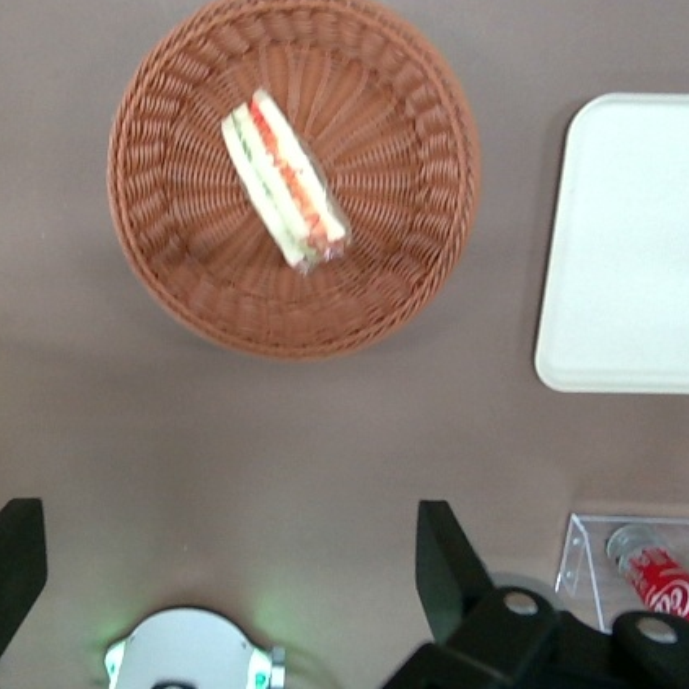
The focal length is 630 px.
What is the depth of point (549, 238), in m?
0.558
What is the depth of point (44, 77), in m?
0.530
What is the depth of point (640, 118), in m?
0.523
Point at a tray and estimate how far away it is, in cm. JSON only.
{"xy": [670, 233], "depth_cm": 55.2}
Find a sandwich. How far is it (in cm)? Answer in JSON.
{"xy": [282, 178], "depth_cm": 45.6}
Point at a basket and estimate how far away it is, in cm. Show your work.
Position in the image: (166, 233)
Edge pixels: (108, 172), (478, 172)
Apparent span = 478 - 108 = 370 px
Physical span ≈ 28.9 cm
Distance from the camera = focal length * physical span / apparent span = 630 * 28.9 / 370 = 49.2 cm
